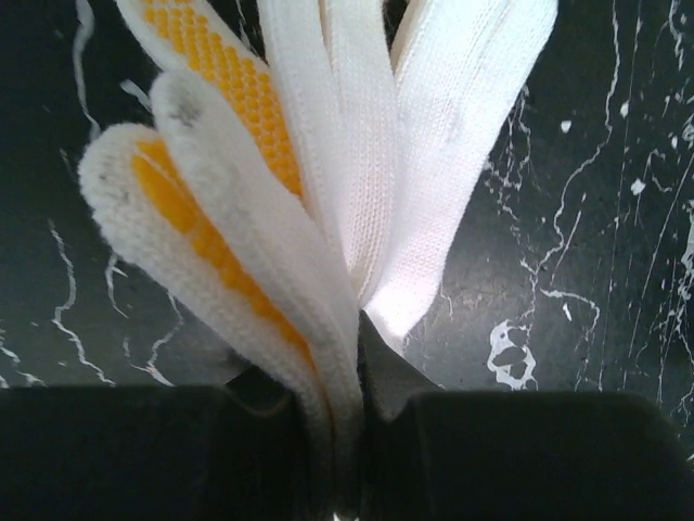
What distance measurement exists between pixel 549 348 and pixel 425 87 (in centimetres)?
14.5

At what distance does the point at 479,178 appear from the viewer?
0.177 meters

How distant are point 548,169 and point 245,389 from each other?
0.161 meters

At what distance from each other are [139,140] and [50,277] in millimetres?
126

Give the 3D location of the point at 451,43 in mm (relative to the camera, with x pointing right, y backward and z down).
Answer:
(40, -148, -78)

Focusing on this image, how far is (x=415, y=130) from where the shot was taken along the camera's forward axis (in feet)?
0.510

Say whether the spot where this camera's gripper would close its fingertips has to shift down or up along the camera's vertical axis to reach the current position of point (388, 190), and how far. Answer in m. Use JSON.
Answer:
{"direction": "up", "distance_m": 0.044}

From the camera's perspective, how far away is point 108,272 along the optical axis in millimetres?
167

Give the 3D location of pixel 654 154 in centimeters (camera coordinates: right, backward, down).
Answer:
(13.9, -18.5, -4.8)

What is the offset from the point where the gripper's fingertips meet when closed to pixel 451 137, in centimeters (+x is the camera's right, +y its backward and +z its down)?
(4.3, -0.8, -6.6)

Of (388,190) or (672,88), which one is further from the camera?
(672,88)

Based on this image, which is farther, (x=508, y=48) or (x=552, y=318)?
(x=552, y=318)

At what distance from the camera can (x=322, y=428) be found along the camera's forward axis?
0.081m

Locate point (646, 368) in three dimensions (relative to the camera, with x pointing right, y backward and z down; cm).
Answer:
(16.8, -22.9, 5.7)

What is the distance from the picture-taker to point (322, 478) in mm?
84

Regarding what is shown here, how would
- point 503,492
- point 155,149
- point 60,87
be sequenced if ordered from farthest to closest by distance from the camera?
point 60,87
point 155,149
point 503,492

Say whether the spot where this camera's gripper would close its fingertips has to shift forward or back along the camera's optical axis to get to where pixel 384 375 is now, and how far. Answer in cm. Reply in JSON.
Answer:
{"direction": "back", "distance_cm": 6.3}

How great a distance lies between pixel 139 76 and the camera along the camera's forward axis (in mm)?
146

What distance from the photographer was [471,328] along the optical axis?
202 mm

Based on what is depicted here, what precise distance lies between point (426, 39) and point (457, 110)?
0.087 feet

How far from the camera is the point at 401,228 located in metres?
0.162

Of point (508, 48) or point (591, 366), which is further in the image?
point (591, 366)

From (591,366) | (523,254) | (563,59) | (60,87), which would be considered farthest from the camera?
(591,366)

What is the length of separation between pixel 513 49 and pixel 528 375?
0.154 m

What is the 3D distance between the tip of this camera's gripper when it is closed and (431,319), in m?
0.065

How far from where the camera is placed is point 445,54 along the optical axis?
0.489 ft
